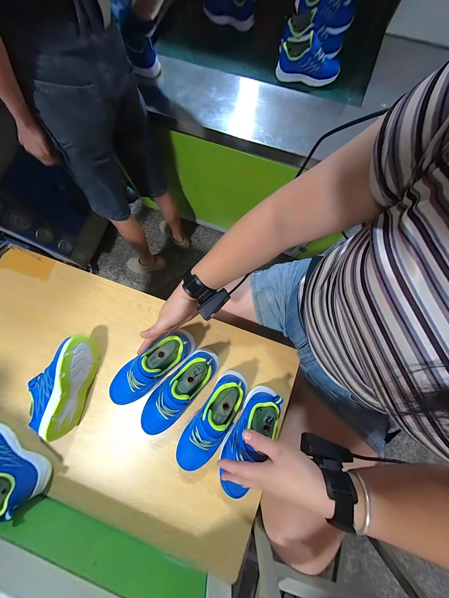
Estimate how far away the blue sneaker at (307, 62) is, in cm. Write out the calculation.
Edge pixels: (276, 66), (340, 66)
True size across the line of sight ≈ 21.8 cm
Size in the image = 340 - 276 = 64 px
Focal length ≈ 190 px
Distance = focal length · true size / size in the image = 190 · 21.8 / 64 = 64.7 cm
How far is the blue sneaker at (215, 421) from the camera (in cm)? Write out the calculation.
Edge pixels: (239, 374), (182, 470)
True size across the line of sight ≈ 22.3 cm
Size in the image = √((239 - 182)² + (470 - 374)²) = 112 px
Distance = focal length · true size / size in the image = 190 · 22.3 / 112 = 37.8 cm
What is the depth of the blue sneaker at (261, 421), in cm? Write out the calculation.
Edge pixels: (275, 392), (223, 491)
True size across the line of sight ≈ 21.5 cm
Size in the image = √((275 - 223)² + (491 - 392)²) = 112 px
Distance = focal length · true size / size in the image = 190 · 21.5 / 112 = 36.5 cm
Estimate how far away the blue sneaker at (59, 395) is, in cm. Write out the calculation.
Edge pixels: (82, 334), (45, 441)
True size across the line of sight ≈ 24.0 cm
Size in the image = √((82 - 45)² + (441 - 334)²) = 113 px
Distance = focal length · true size / size in the image = 190 · 24.0 / 113 = 40.4 cm
